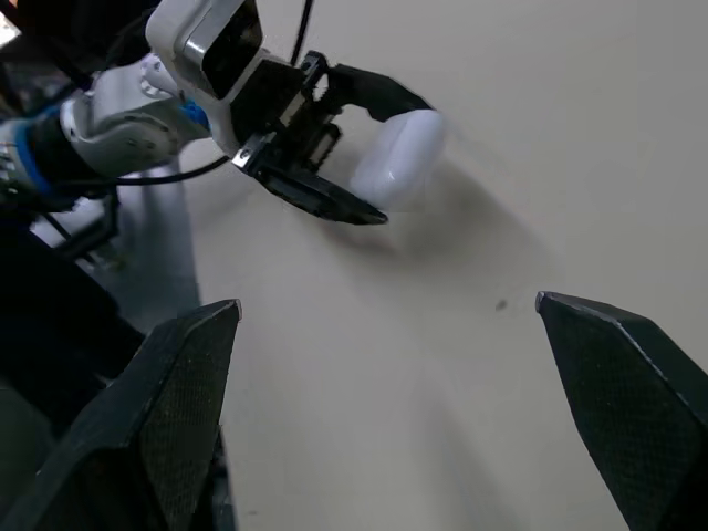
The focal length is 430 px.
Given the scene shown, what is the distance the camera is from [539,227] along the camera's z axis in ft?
0.754

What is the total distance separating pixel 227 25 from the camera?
19.3 cm

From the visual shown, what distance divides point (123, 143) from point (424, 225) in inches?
8.58

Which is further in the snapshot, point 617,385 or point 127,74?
point 127,74

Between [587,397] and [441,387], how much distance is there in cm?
12.3

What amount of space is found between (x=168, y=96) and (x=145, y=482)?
282mm

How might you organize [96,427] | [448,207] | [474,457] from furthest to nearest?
[448,207]
[474,457]
[96,427]

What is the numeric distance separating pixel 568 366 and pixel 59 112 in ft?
1.208

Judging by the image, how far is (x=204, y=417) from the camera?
3.07 inches

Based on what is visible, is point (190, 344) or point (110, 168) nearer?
point (190, 344)

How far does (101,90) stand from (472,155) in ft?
0.857

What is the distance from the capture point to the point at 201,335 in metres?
0.079

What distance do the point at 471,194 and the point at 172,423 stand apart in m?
0.225

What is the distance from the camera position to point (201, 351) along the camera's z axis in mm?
78

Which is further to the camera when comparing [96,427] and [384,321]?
[384,321]

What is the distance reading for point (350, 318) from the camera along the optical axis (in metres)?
0.242

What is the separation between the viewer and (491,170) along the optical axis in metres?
0.261

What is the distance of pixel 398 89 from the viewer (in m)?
0.233

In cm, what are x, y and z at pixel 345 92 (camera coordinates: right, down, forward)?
(-0.6, -10.1, 25.1)

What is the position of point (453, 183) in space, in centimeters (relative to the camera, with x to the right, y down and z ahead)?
(6.0, -5.2, 26.7)

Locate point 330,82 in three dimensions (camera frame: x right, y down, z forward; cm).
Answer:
(-1.5, -10.8, 25.3)

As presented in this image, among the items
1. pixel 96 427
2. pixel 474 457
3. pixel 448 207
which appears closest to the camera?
pixel 96 427

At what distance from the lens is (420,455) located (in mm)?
189
